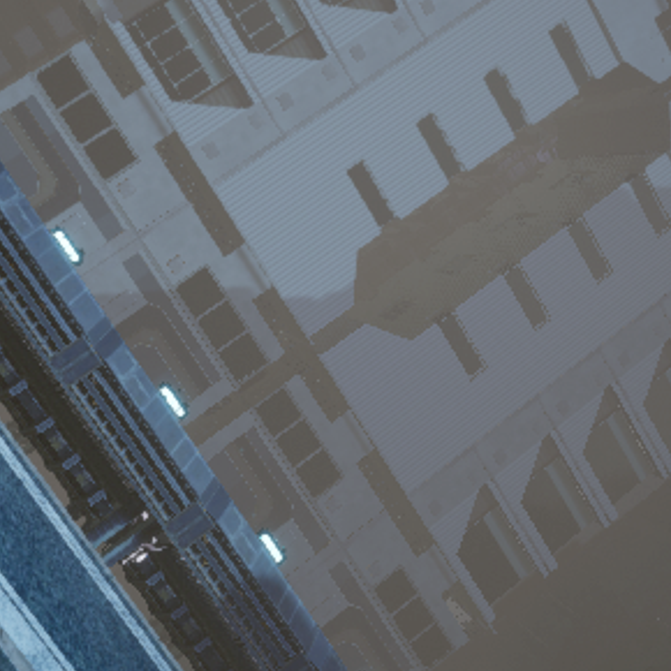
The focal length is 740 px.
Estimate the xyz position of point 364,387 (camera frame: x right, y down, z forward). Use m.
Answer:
(1.55, 3.29, 52.96)

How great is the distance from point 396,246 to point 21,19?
42.1 metres

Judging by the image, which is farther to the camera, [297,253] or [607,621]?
[607,621]

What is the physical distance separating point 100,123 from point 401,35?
21.2 metres

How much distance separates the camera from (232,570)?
23.1 metres

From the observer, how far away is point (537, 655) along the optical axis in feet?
211

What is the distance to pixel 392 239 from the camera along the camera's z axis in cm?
7975

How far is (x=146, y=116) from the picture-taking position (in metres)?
43.8

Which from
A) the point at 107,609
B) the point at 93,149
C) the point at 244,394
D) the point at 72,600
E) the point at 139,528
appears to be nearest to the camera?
the point at 72,600

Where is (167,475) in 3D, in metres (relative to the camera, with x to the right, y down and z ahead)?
(-4.99, 4.03, 21.77)

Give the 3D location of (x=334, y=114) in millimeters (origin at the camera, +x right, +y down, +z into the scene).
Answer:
(-199, -14756, 48689)

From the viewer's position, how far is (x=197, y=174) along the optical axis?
4668 cm

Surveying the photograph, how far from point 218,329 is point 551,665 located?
36.5m

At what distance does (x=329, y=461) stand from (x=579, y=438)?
19312 mm

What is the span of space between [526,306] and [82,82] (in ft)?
114

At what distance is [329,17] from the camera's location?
47.4 m

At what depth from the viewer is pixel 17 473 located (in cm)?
929

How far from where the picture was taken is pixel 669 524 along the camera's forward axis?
220 ft

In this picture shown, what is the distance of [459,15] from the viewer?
51.0 meters

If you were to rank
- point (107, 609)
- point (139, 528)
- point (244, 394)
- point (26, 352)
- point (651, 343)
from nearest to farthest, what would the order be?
point (107, 609) → point (26, 352) → point (139, 528) → point (244, 394) → point (651, 343)

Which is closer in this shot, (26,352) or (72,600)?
(72,600)

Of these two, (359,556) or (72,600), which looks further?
(359,556)

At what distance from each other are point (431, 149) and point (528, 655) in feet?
131
